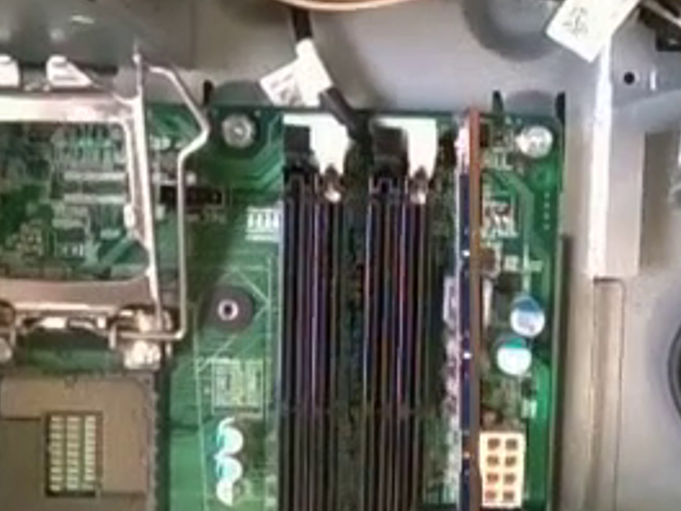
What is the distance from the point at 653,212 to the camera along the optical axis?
26.3 cm

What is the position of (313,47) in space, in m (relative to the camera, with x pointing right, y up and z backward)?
(-0.006, 0.050, -0.247)

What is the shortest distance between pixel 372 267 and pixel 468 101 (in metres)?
0.051

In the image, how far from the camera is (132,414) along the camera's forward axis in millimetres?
252

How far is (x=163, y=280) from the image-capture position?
9.75 inches

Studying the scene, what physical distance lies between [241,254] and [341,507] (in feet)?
0.218

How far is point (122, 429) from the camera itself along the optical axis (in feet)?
0.829

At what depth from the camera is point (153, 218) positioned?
0.232m

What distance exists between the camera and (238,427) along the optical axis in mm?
254

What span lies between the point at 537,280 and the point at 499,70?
5.4cm

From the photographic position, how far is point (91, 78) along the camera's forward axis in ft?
0.734

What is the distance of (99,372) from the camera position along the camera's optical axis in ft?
0.823

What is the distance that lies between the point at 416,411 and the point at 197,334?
5.7cm

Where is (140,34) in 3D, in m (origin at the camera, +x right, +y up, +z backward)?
(-0.039, 0.043, -0.202)

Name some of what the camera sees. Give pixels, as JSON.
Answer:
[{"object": "ram", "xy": [468, 336]}]
